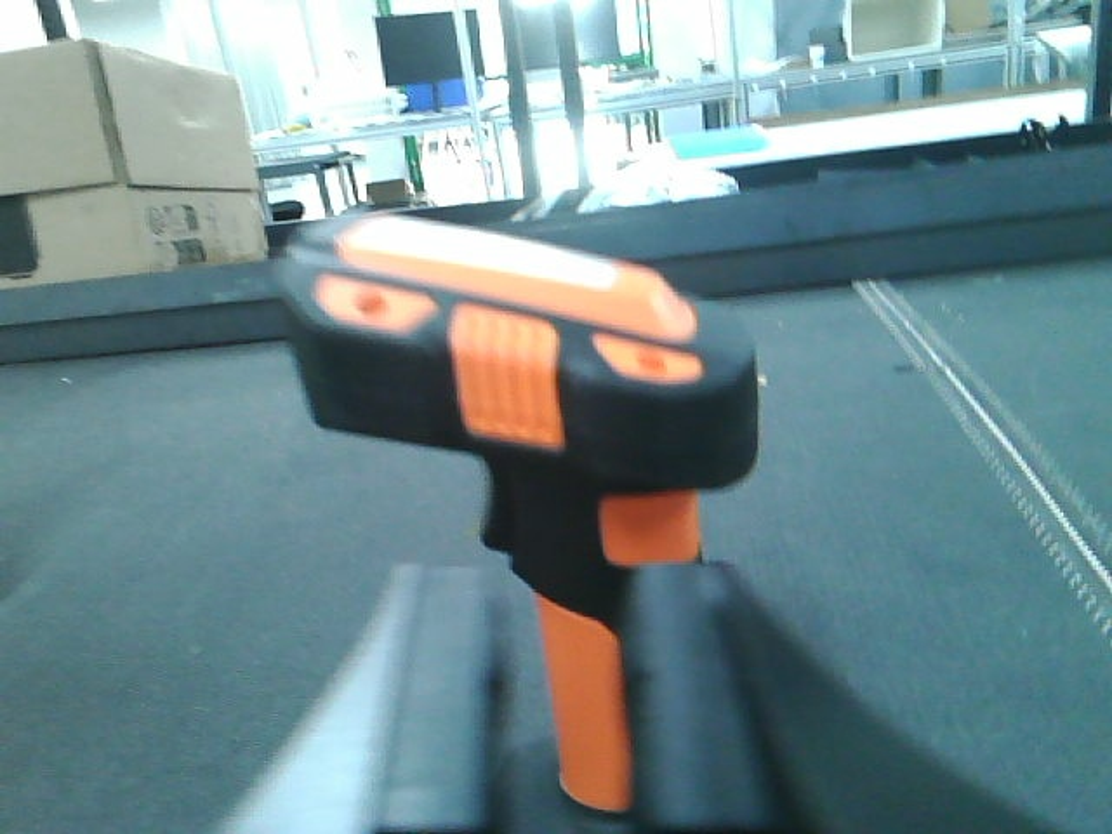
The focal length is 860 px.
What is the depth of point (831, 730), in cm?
8.1
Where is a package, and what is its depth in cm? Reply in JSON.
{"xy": [129, 174], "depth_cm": 85.4}
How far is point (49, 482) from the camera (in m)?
0.591
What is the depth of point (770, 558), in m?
0.384
